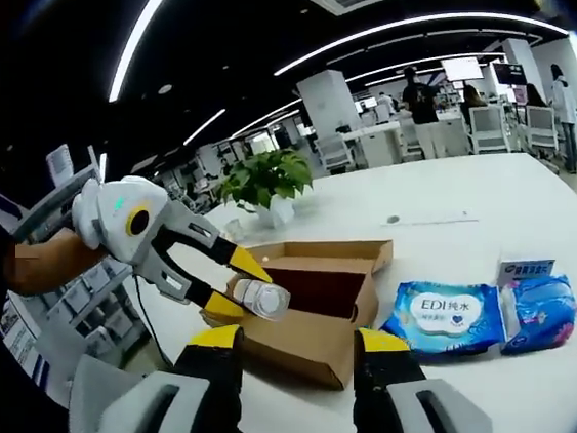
Q: How far back from the lens is point (324, 125)?
A: Roughly 17.4 ft.
Q: How far away from the viewer does point (418, 154) sit?
A: Roughly 8.7 ft.
Q: how far away is point (428, 146) from the camera in this shot
A: Roughly 7.6 ft.
Q: is the camera less than 1 ft away from point (145, 226)
A: Yes.
Q: Quick one: depth of point (411, 114)?
A: Roughly 7.4 ft.
